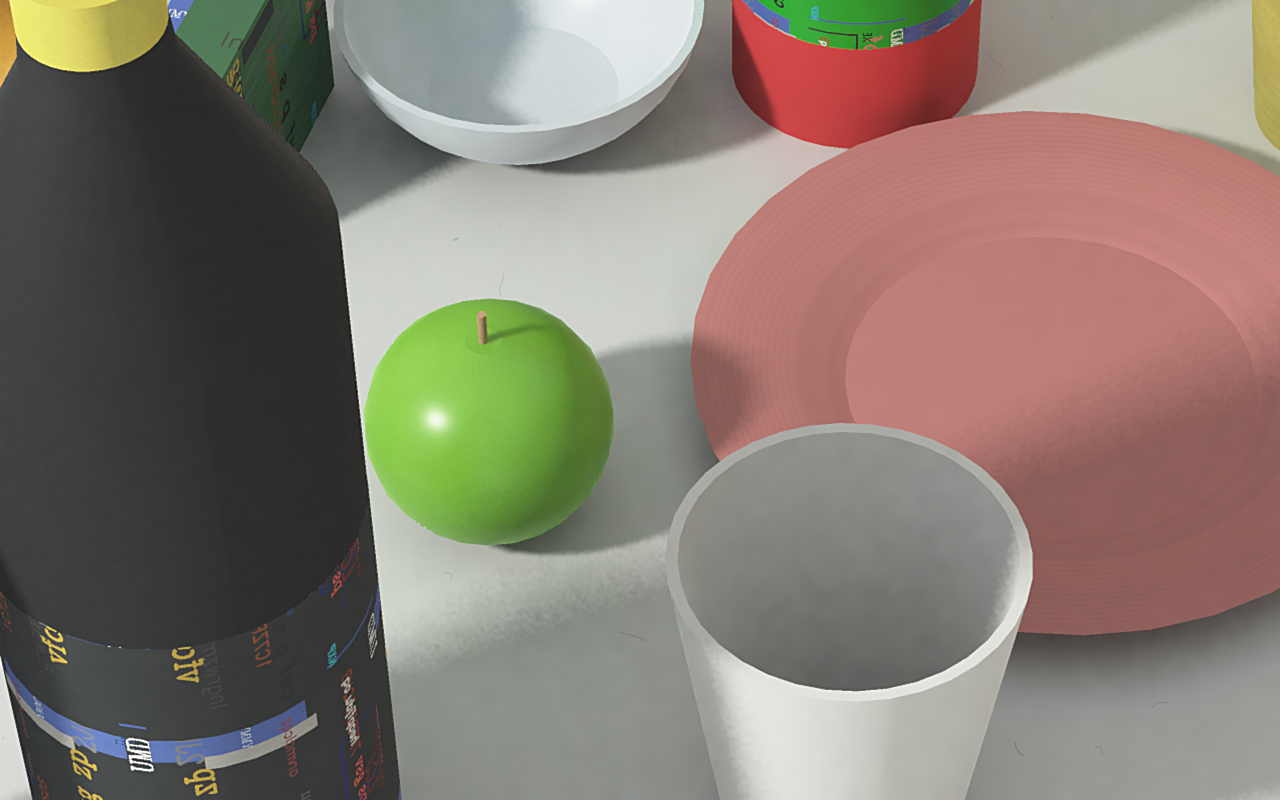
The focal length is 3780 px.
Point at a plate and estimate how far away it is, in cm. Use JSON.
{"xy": [1034, 343], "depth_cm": 107.9}
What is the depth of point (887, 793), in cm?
91.4
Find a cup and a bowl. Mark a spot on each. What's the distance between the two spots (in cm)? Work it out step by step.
Cup: at (847, 610), depth ~ 97.1 cm
Bowl: at (517, 69), depth ~ 116.4 cm
Gap across the image ~ 18.1 cm
Depth gap = 116.4 - 97.1 = 19.3 cm
Straight-line distance = sqrt(gap across the image**2 + depth gap**2) = sqrt(18.1**2 + 19.3**2) = 26.5 cm
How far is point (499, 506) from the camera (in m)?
1.00
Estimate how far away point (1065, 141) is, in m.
1.12
